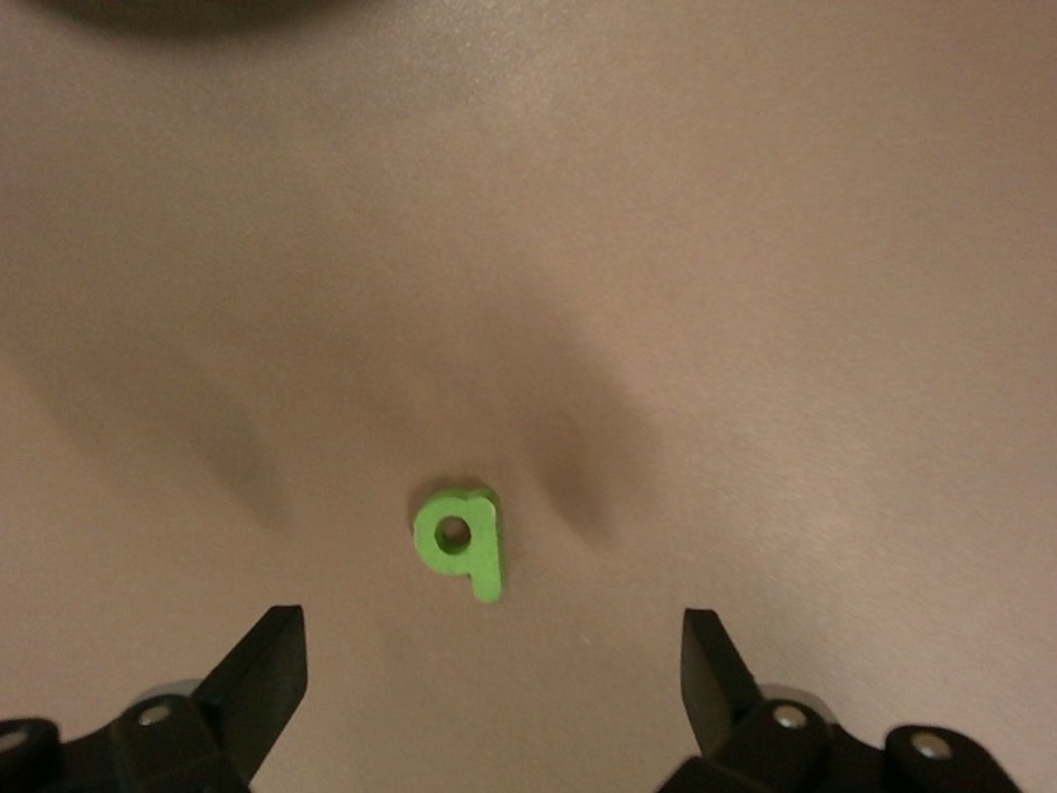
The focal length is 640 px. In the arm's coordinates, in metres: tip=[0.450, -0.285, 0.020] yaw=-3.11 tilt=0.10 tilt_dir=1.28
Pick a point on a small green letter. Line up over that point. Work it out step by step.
Small green letter: at (474, 554)
Spot straight below the gripper: (500, 603)
Error right in the image ≈ -0.008 m
Error up in the image ≈ 0.015 m
Image right, in the arm's axes = (cos(yaw), sin(yaw)) = (cos(-3.11), sin(-3.11)) = (-1.000, -0.032)
Image up, in the arm's axes = (-sin(yaw), cos(yaw)) = (0.032, -1.000)
Move = error right × image right + error up × image up = -0.008 × (-1.000, -0.032) + 0.015 × (0.032, -1.000) = (0.008, -0.015) m
Target = tip + move = (0.450, -0.285) + (0.008, -0.015) = (0.458, -0.300) m
Distance to move = √(0.008² + (-0.015)²) = 0.017 m
Lined up already (within 0.02 m)? 0.017 < 0.02, so yes
